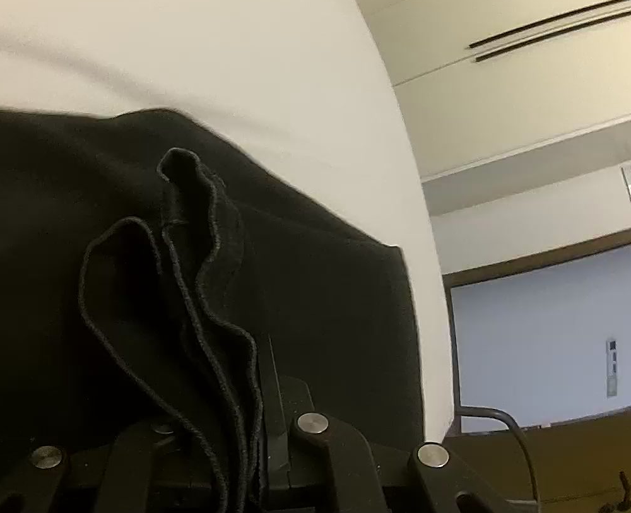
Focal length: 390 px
[INFO] more distant: pixel <510, 76> or pixel <518, 409>: Pixel <518, 409>.
[INFO] direct distance pixel <510, 76>–pixel <393, 36>: 0.62m.
[INFO] depth at pixel <393, 36>: 1.75m.
[INFO] sensor-to-pixel <486, 228> distance: 1.87m.
